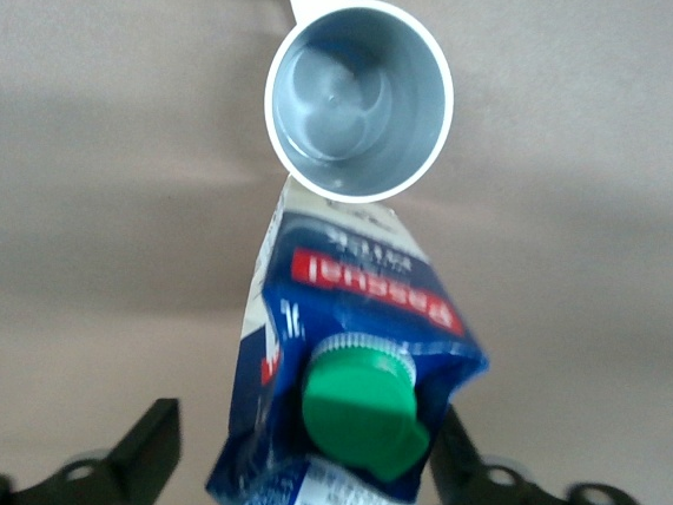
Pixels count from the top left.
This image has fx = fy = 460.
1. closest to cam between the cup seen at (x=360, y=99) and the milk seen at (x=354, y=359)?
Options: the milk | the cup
the milk
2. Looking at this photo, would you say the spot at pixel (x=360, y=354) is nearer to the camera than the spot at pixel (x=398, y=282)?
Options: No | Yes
Yes
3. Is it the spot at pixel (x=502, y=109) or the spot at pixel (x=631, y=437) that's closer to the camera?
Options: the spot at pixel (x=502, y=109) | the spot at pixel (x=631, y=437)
the spot at pixel (x=502, y=109)
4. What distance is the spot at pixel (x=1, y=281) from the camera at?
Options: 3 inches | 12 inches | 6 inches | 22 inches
12 inches
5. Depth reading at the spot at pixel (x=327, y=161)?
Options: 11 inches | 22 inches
11 inches
